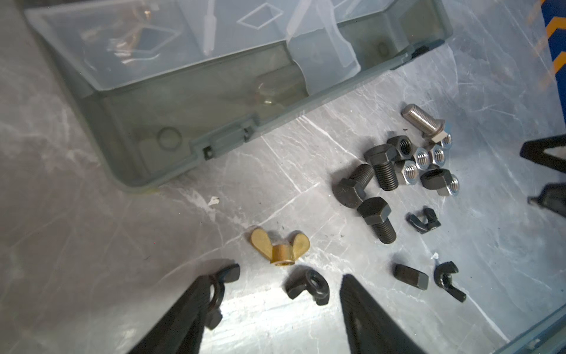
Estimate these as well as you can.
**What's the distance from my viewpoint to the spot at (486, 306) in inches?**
It's 9.8 inches away.

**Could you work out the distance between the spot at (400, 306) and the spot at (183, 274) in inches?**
About 8.1 inches, straight-line.

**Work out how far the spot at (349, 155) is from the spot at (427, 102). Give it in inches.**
About 5.8 inches apart.

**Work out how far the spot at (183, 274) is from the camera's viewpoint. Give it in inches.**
The camera is 5.2 inches from the spot at (183, 274).

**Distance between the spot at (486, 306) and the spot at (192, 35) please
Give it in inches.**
Close to 16.2 inches.

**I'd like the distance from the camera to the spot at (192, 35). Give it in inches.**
4.6 inches from the camera.

